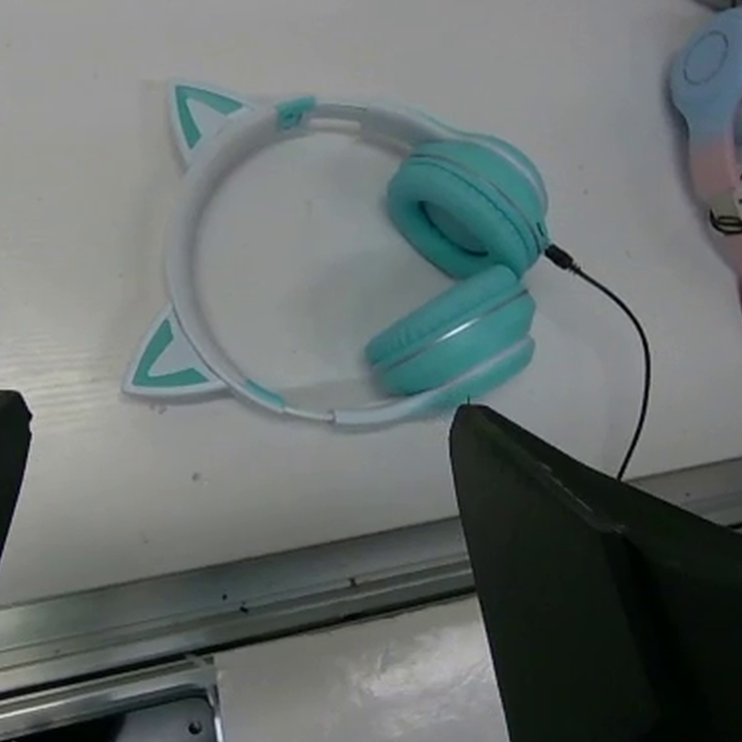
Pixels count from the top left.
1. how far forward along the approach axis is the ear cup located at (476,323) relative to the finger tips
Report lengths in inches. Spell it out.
Six inches
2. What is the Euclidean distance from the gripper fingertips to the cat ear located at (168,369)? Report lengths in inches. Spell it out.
Ten inches
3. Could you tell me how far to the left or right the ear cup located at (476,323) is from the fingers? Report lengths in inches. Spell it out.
Right four inches
